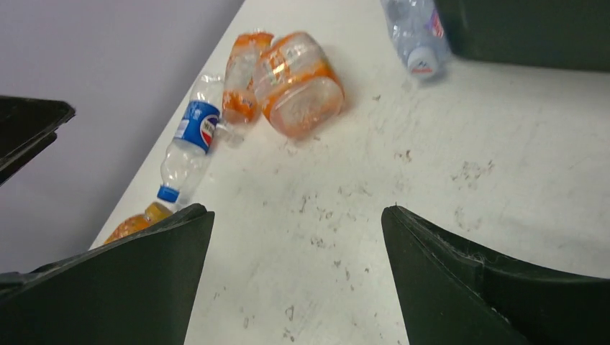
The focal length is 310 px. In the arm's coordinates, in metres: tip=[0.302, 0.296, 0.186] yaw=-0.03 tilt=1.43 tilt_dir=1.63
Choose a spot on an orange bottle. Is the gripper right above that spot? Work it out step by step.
Orange bottle: pixel (128, 226)
Spot straight below the gripper: (404, 279)
Gap right in the picture: about -0.373 m
Gap up in the picture: about 0.103 m
Picture right, in the arm's axes = (cos(yaw), sin(yaw)) = (cos(-0.03), sin(-0.03)) = (1.000, -0.030)
Picture up, in the arm's axes = (-sin(yaw), cos(yaw)) = (0.030, 1.000)
Move = gap right * picture right + gap up * picture up = -0.373 * (1.000, -0.030) + 0.103 * (0.030, 1.000) = (-0.370, 0.114) m
Target = tip + move = (0.302, 0.296) + (-0.370, 0.114) = (-0.068, 0.410) m
Length of the move = sqrt((-0.370)^2 + 0.114^2) = 0.387 m
Lined up (within 0.02 m)? 0.387 >= 0.02, so no
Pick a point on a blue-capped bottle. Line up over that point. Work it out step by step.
Blue-capped bottle: pixel (185, 163)
Spot straight below the gripper: (404, 279)
Gap right in the picture: about -0.319 m
Gap up in the picture: about 0.214 m
Picture right, in the arm's axes = (cos(yaw), sin(yaw)) = (cos(-0.03), sin(-0.03)) = (1.000, -0.030)
Picture up, in the arm's axes = (-sin(yaw), cos(yaw)) = (0.030, 1.000)
Move = gap right * picture right + gap up * picture up = -0.319 * (1.000, -0.030) + 0.214 * (0.030, 1.000) = (-0.313, 0.224) m
Target = tip + move = (0.302, 0.296) + (-0.313, 0.224) = (-0.011, 0.520) m
Length of the move = sqrt((-0.313)^2 + 0.224^2) = 0.385 m
Lined up to begin with (within 0.02 m)? 0.385 >= 0.02, so no
